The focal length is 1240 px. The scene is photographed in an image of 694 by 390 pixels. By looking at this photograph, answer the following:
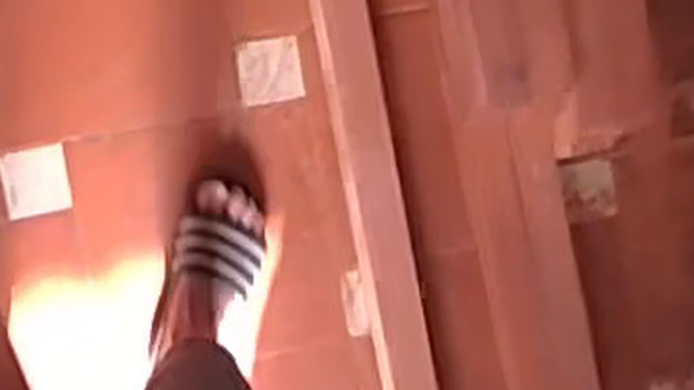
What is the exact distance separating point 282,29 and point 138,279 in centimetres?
34.5

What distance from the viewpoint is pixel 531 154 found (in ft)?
4.98

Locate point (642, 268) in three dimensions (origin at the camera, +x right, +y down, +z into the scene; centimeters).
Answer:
(37.5, 9.5, 161.0)

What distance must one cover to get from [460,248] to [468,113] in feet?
0.55

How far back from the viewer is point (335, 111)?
4.843ft

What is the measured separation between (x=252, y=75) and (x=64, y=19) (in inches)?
9.13

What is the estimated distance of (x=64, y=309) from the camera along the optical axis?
1.44 m

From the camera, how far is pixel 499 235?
5.055 ft

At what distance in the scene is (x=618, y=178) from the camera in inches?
63.59

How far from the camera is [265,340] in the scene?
151.2cm

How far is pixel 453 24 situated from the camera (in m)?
1.43

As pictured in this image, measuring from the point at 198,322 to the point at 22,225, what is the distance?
0.789 feet

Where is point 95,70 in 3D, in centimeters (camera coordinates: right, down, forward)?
(-29.8, -14.8, 146.4)

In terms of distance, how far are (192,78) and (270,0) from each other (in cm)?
13.1

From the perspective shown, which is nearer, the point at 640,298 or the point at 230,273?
the point at 230,273

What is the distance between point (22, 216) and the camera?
56.27 inches

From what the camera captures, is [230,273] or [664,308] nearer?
[230,273]

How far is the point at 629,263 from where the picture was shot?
1607 millimetres

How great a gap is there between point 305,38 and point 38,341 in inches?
18.80

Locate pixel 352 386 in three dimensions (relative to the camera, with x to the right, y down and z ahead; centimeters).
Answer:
(0.6, 23.3, 151.3)
